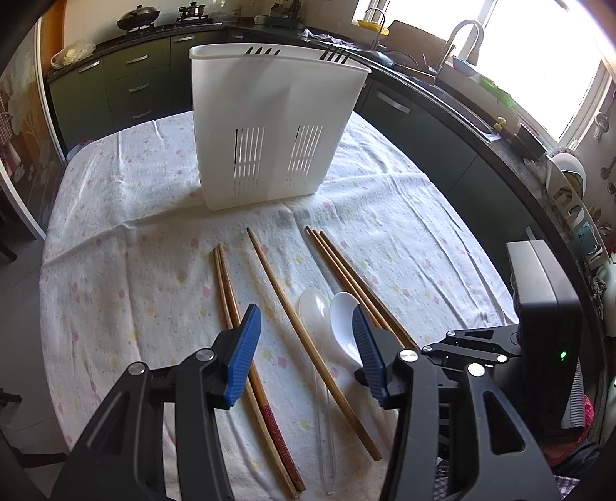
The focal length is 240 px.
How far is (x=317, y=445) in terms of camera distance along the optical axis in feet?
0.46

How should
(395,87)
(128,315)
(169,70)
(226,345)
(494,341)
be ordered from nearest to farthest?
1. (226,345)
2. (494,341)
3. (128,315)
4. (395,87)
5. (169,70)

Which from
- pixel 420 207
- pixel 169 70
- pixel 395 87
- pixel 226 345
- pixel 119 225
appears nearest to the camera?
pixel 226 345

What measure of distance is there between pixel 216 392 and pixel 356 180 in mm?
298

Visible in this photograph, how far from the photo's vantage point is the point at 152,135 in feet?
0.94

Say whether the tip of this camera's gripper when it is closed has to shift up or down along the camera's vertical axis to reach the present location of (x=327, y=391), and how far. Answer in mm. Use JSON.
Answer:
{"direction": "down", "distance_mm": 77}

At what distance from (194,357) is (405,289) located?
220 mm

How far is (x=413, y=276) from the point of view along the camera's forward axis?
0.25 m

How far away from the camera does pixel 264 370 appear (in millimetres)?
166

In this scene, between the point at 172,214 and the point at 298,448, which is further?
the point at 172,214

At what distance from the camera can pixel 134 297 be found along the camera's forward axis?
0.545 ft

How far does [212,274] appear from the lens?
0.648 feet

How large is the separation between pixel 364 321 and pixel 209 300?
0.14 m

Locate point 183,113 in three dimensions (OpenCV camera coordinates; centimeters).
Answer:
(-22.1, -25.0, 33.1)

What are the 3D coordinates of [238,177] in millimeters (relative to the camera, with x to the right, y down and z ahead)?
(-63, -70, 207)

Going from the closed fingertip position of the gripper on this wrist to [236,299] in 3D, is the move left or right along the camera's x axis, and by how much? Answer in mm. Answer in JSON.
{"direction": "left", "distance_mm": 58}

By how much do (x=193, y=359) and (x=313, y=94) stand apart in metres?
0.19

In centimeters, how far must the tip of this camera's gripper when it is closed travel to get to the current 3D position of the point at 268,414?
9.1

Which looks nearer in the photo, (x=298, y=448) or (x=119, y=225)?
(x=298, y=448)

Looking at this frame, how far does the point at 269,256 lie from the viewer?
0.22 m

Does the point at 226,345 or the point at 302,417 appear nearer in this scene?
the point at 226,345

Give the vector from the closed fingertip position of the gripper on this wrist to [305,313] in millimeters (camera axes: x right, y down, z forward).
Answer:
(0, 17, 69)

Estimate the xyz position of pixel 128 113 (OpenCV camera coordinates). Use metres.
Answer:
(-1.247, -0.973, 1.087)

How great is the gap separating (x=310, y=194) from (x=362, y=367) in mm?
195

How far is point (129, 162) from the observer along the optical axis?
0.25 metres

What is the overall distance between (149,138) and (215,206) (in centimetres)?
21.0

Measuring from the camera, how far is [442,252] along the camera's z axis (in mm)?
282
